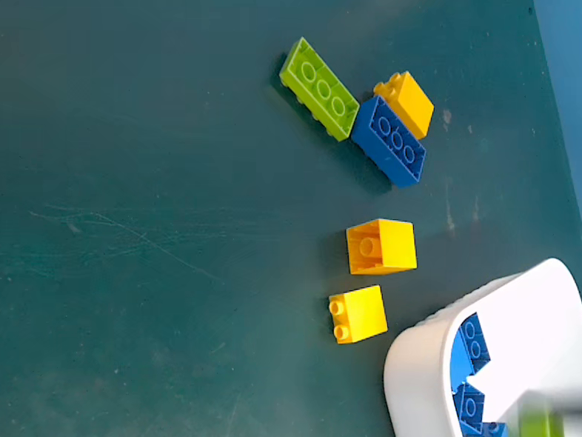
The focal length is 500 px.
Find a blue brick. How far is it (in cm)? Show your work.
Location: (385, 140)
Opposite edges: (359, 109), (418, 180)
Apparent size = √((418 − 359)² + (180 − 109)²) = 92 px
Actual size ≈ 7.5 cm
Distance = focal length × actual size / apparent size = 500 × 7.5 / 92 = 40.8 cm
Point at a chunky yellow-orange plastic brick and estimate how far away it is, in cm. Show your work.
Location: (404, 97)
Opposite edges: (389, 80), (429, 123)
Apparent size = √((429 − 389)² + (123 − 80)²) = 59 px
Actual size ≈ 4.5 cm
Distance = focal length × actual size / apparent size = 500 × 4.5 / 59 = 38.1 cm
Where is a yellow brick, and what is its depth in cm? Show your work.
Location: (380, 242)
Opposite edges: (348, 250), (414, 243)
Apparent size = √((414 − 348)² + (250 − 243)²) = 66 px
Actual size ≈ 4.9 cm
Distance = focal length × actual size / apparent size = 500 × 4.9 / 66 = 37.1 cm
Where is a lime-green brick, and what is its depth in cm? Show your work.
Location: (306, 75)
Opposite edges: (289, 54), (351, 129)
Apparent size = √((351 − 289)² + (129 − 54)²) = 97 px
Actual size ≈ 6.6 cm
Distance = focal length × actual size / apparent size = 500 × 6.6 / 97 = 34.0 cm
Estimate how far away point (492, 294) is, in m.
0.383
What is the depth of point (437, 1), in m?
0.490
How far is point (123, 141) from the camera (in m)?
0.260
